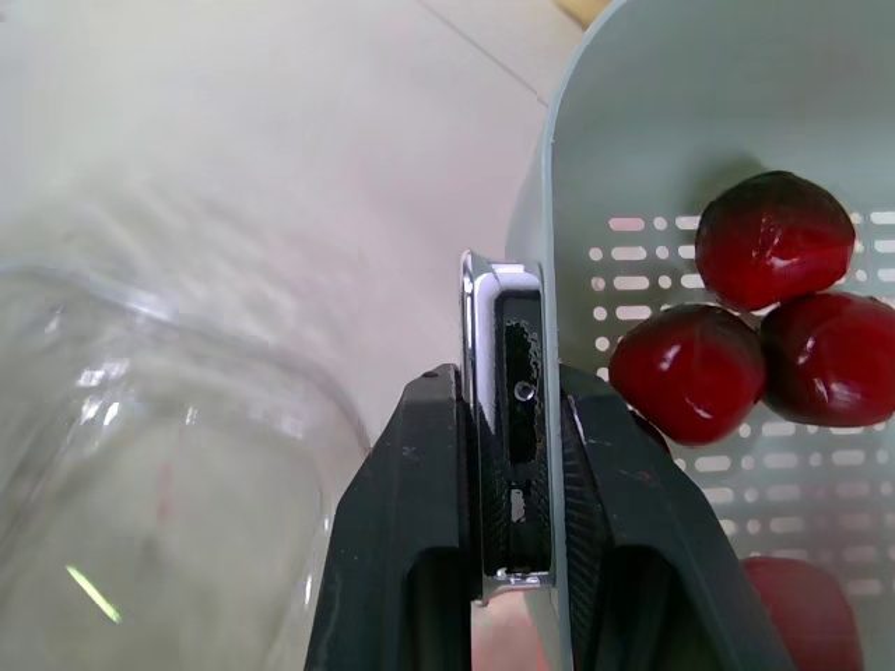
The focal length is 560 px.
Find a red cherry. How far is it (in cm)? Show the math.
Position in the image: (775, 238)
Edge pixels: (754, 176), (790, 297)
Apparent span = sqrt((790 - 754)^2 + (297 - 176)^2) = 126 px
True span: about 2.6 cm
Distance = focal length * true span / apparent span = 560 * 2.6 / 126 = 11.6 cm
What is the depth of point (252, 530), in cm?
20.9
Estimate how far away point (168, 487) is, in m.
0.21
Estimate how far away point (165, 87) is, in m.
0.27
